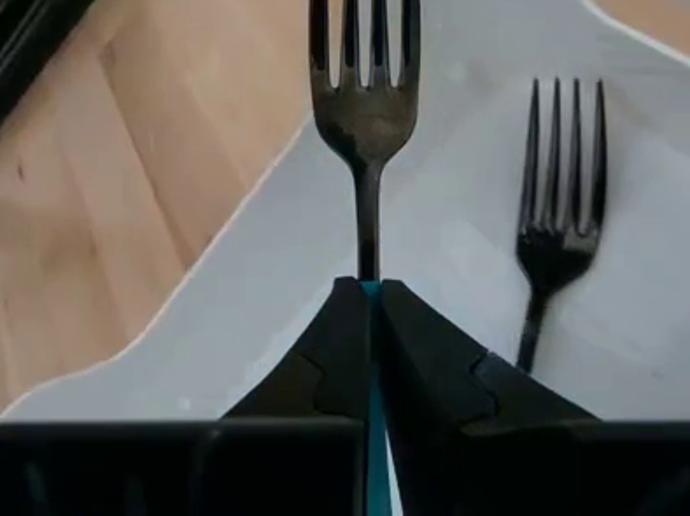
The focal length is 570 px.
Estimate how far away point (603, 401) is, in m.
0.146
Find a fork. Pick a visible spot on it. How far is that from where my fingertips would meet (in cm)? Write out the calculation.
Where the fingertips would meet: pixel (380, 301), depth: about 10.9 cm
Fork: pixel (557, 237), depth: about 16.1 cm
Ahead = object depth - fingertip depth = 16.1 - 10.9 = 5.2 cm
Right of the fingertips: about 5.6 cm
Down from the fingertips: about -0.9 cm
Distance = sqrt(ahead^2 + right^2 + down^2) = sqrt(5.2^2 + 5.6^2 + (-0.9)^2) = 7.7 cm
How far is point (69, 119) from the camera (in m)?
0.339
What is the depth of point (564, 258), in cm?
15.8
